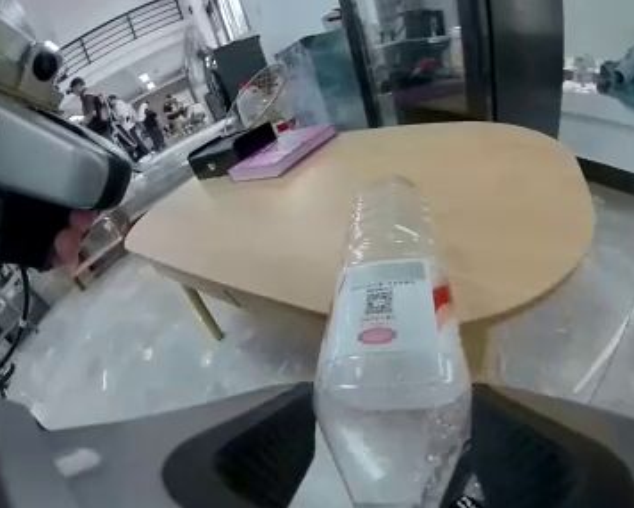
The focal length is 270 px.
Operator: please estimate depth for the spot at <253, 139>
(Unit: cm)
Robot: 67.6 centimeters
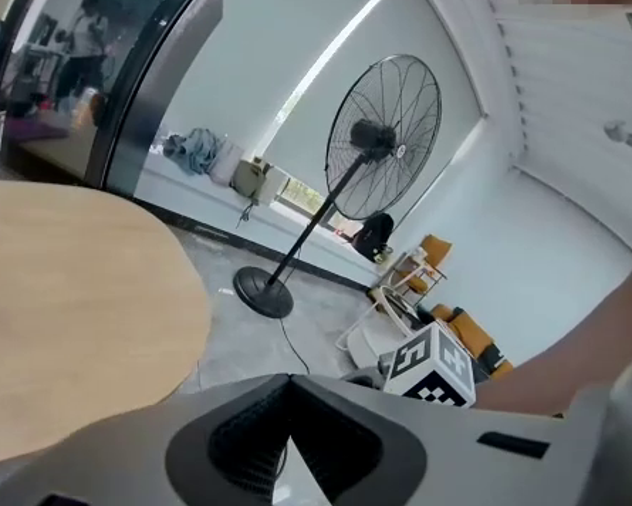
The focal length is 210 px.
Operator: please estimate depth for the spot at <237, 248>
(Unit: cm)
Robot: 151.6 centimeters
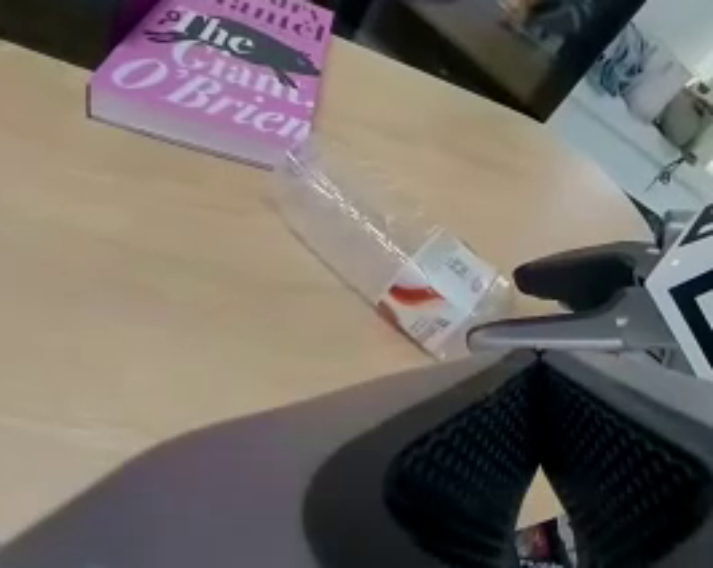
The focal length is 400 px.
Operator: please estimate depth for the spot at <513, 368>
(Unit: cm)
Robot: 10.0 centimeters
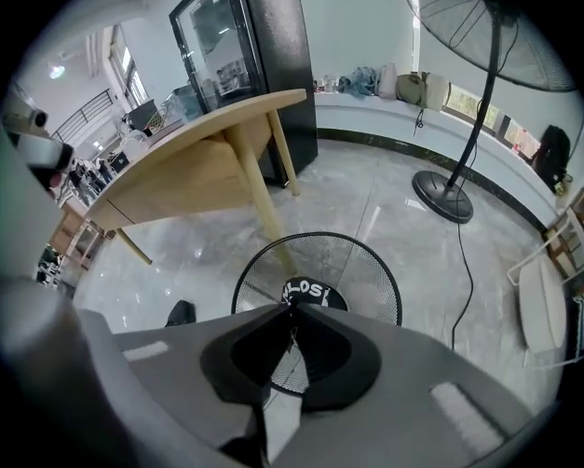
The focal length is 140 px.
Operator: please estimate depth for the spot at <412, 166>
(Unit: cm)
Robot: 75.3 centimeters
